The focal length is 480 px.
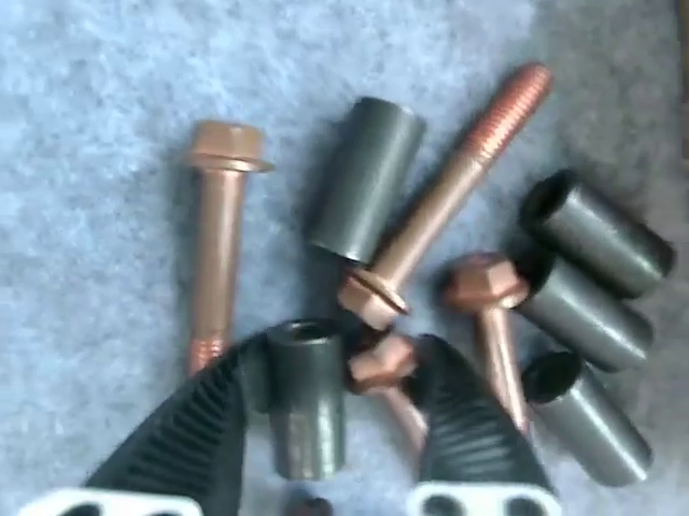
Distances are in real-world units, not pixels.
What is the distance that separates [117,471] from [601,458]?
0.12m

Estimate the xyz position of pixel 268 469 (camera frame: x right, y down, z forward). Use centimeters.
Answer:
(-2.5, 6.2, 14.4)

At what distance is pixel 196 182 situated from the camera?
5.03 inches

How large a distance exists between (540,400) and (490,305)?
0.03 meters

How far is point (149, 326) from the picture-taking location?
13.2cm

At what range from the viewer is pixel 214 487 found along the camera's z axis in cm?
8.2

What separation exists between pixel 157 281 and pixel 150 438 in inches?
2.03

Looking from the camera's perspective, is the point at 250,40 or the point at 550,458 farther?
the point at 550,458

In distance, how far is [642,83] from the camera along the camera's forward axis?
0.13m

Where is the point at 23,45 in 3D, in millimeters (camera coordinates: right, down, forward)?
(-79, -51, 116)

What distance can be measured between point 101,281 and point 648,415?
16.6cm

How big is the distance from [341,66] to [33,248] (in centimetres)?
9.2

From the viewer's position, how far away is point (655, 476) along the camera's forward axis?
15.7 centimetres

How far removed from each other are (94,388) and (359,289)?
7.8 cm

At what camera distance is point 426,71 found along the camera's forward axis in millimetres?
128

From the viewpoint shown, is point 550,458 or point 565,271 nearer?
point 565,271

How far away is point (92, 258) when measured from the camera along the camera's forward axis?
0.418 feet

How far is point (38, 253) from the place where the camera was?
12.5 centimetres

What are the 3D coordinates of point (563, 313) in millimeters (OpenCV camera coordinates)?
(54, 14, 124)

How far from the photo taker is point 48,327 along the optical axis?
12.9 cm
